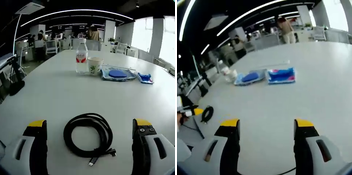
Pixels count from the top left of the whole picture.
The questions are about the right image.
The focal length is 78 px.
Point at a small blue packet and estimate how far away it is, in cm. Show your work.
Location: (281, 75)
Edge pixels: (267, 77), (295, 74)
Span in the image = √((295 − 267)² + (77 − 74)²) = 28 px
True span ≈ 13.0 cm
Distance from the camera = focal length × true span ÷ span in the image = 78 × 13.0 ÷ 28 = 36.2 cm
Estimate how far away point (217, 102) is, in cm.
39.6
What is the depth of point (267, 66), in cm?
51.5
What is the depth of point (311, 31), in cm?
208.9
